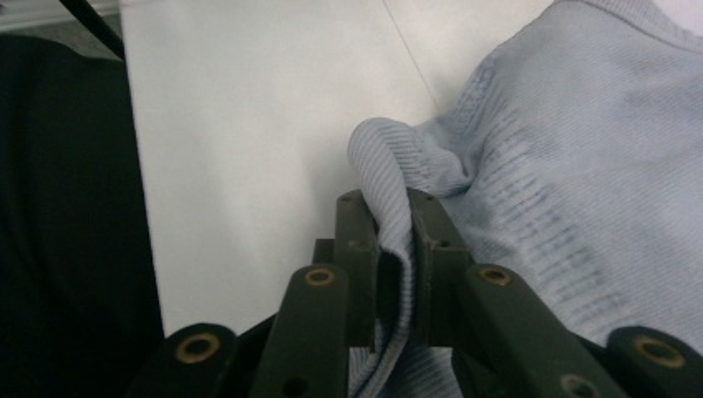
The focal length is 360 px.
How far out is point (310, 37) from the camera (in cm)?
14.8

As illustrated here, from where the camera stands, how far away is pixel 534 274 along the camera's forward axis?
0.267 ft

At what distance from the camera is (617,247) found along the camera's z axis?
84 mm

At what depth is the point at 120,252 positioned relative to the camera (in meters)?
0.18

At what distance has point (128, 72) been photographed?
13.4cm

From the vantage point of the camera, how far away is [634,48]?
0.10 m

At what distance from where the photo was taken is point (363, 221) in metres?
0.09

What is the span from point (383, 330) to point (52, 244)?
0.585ft

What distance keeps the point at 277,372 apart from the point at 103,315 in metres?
0.18

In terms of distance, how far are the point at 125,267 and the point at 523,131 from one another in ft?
0.63

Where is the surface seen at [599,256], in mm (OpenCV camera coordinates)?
(58, 14, 83)

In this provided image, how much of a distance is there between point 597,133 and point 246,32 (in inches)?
5.09

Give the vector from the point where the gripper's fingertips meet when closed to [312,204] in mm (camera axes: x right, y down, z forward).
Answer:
(-22, -4, 9)

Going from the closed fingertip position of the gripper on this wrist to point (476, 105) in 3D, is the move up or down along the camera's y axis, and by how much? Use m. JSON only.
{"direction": "up", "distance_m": 0.034}

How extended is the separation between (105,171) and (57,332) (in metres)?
0.08

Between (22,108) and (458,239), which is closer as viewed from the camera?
(458,239)

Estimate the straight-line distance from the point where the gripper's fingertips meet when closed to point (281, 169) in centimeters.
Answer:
3.9

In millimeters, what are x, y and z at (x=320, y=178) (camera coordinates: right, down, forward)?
(-10, -7, 125)

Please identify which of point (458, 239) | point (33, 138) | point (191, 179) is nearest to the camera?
point (458, 239)

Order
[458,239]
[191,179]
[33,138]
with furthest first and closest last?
[33,138] → [191,179] → [458,239]

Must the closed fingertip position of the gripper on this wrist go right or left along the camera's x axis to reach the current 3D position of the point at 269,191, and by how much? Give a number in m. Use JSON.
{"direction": "left", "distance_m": 0.036}

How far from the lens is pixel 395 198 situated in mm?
87

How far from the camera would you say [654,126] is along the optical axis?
96 mm

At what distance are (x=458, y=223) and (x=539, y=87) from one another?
41mm

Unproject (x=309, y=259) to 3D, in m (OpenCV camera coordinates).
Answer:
(-0.013, 0.019, 0.114)

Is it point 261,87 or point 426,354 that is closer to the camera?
point 426,354

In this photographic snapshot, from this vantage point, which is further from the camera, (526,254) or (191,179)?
(191,179)
